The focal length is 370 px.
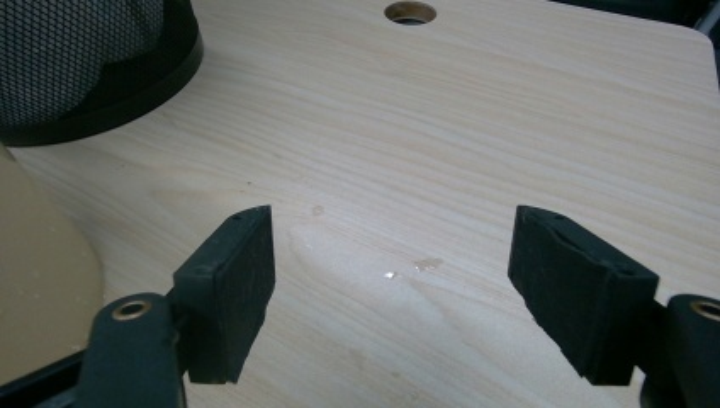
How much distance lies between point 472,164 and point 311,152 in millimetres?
100

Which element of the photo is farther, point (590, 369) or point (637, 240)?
point (637, 240)

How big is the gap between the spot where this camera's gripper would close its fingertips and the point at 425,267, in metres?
0.078

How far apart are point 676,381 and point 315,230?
157mm

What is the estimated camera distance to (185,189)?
215 millimetres

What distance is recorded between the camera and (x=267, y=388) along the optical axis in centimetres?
15.0

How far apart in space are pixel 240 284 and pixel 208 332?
12 mm

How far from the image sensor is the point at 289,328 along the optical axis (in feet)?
0.541

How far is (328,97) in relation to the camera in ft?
0.874

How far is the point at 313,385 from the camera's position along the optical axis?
0.150m

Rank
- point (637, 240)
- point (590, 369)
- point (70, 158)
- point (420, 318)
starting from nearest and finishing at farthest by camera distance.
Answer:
point (590, 369)
point (420, 318)
point (637, 240)
point (70, 158)

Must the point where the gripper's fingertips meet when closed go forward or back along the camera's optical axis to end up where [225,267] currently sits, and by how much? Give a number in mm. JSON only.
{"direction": "back", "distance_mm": 43}

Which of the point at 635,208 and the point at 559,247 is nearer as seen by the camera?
the point at 559,247

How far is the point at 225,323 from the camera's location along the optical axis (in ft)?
0.224

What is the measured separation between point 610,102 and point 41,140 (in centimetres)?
38.6

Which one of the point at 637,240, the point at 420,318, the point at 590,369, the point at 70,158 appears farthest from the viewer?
the point at 70,158

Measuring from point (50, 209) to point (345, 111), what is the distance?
17.3 centimetres

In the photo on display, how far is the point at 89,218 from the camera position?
203mm

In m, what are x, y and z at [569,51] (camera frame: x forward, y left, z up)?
(0.302, -0.175, 0.127)

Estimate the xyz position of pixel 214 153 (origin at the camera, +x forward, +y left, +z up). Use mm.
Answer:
(233, 91, 32)

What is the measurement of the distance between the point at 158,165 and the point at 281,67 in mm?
123

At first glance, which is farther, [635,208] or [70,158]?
[70,158]

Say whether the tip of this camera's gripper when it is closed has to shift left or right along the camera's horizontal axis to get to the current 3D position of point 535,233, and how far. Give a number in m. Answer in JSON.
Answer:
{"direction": "right", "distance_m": 0.033}

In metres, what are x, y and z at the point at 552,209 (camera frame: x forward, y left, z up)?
(0.205, -0.108, -0.003)

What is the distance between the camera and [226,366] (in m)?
0.069

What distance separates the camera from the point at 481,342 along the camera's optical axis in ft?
0.527

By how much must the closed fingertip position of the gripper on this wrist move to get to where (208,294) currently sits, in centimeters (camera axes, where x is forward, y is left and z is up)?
(-4.7, 3.6, -0.8)
